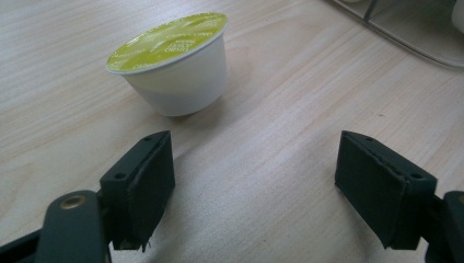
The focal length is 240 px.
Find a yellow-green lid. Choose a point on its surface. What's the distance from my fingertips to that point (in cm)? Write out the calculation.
Where the fingertips would meet: pixel (252, 147), depth ≈ 11.4 cm
Yellow-green lid: pixel (180, 37), depth ≈ 9.5 cm
Forward = object depth - fingertip depth = 9.5 - 11.4 = -1.9 cm
Right of the fingertips ≈ -3.1 cm
Down from the fingertips ≈ -4.5 cm
Total distance = sqrt(forward^2 + right^2 + down^2) = sqrt((-1.9)^2 + (-3.1)^2 + (-4.5)^2) = 5.8 cm
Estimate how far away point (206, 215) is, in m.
0.100
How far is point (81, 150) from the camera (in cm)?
11.4
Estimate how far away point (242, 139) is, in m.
0.118
